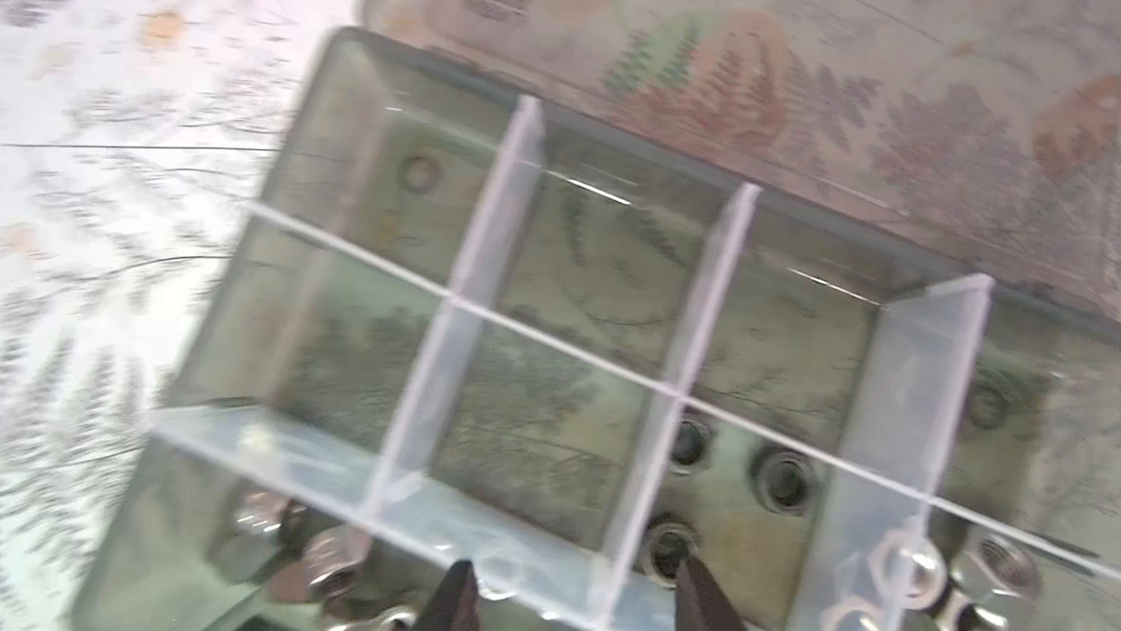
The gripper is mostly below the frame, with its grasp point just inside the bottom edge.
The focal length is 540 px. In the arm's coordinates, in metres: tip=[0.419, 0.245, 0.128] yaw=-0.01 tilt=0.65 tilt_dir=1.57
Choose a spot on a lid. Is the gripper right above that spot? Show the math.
Lid: pixel (902, 14)
Spot straight below the gripper: (582, 492)
Error right in the image ≈ 0.137 m
Error up in the image ≈ 0.186 m
Image right, in the arm's axes = (cos(yaw), sin(yaw)) = (cos(-0.01), sin(-0.01)) = (1.000, -0.010)
Image up, in the arm's axes = (-sin(yaw), cos(yaw)) = (0.010, 1.000)
Move = error right · image right + error up · image up = 0.137 · (1.000, -0.010) + 0.186 · (0.010, 1.000) = (0.139, 0.185) m
Goal = tip + move = (0.419, 0.245) + (0.139, 0.185) = (0.558, 0.430) m
Length of the move = √(0.139² + 0.185²) = 0.231 m
Lined up (within 0.02 m)? 0.231 ≥ 0.02, so no
